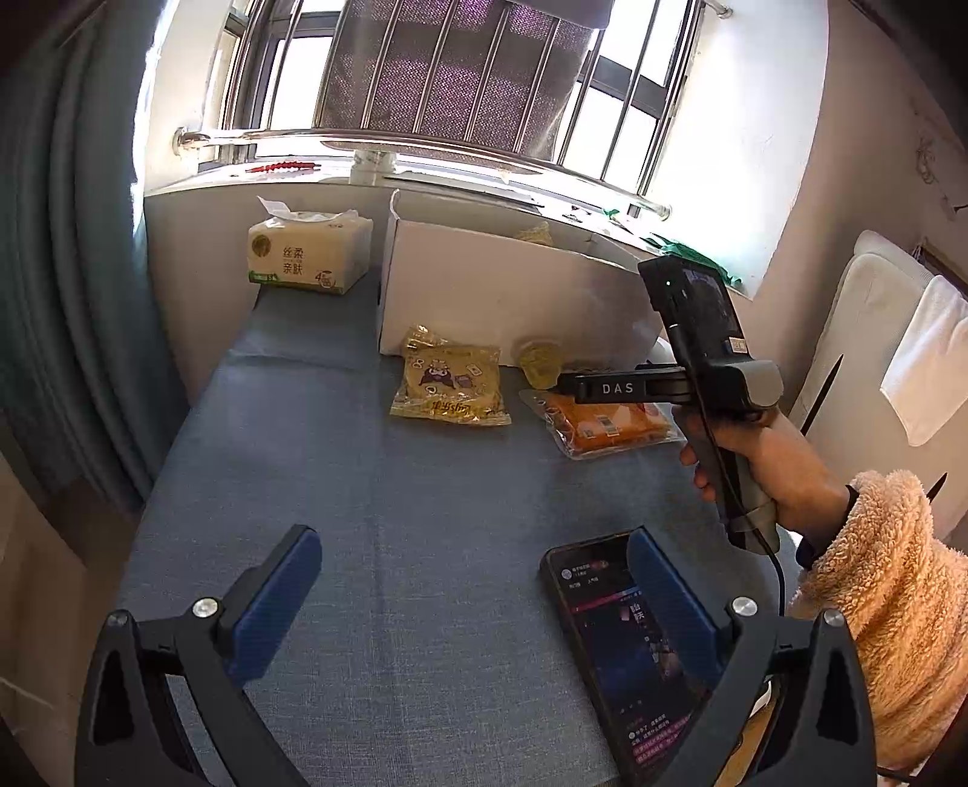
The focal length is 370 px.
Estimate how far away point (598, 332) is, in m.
0.34
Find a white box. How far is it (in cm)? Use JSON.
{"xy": [501, 290], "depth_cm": 29.6}
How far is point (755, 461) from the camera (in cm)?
18.1
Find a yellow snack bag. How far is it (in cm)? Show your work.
Position in the image: (449, 384)
Edge pixels: (403, 370), (499, 383)
Size in pixels = sqrt((499 - 403)**2 + (383 - 370)**2) = 97 px
Physical size ~ 7.5 cm
Depth = focal length * physical size / size in pixels = 370 * 7.5 / 97 = 28.6 cm
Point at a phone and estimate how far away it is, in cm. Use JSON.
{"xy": [628, 654], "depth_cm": 15.0}
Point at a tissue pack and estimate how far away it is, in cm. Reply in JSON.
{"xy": [309, 254], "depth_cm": 35.5}
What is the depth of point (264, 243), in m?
0.34
